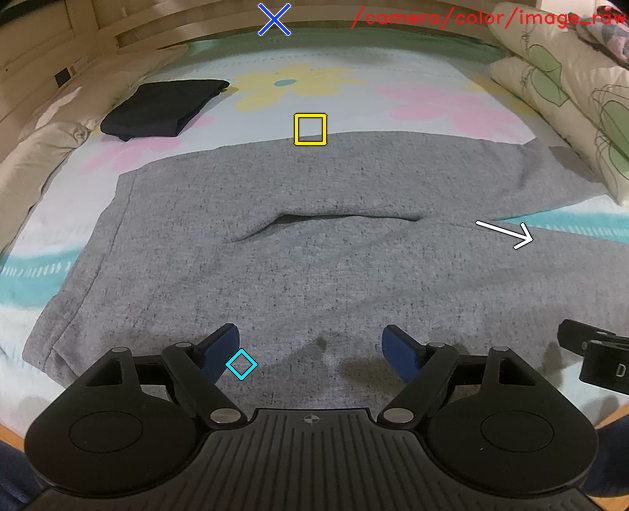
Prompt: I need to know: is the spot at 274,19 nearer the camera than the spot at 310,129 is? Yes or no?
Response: No

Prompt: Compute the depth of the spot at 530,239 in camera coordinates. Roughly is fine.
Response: 236 mm

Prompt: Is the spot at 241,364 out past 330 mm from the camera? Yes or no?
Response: No

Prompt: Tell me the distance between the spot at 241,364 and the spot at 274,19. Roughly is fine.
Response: 1112 mm

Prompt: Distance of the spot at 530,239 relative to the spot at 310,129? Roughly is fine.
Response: 329 mm

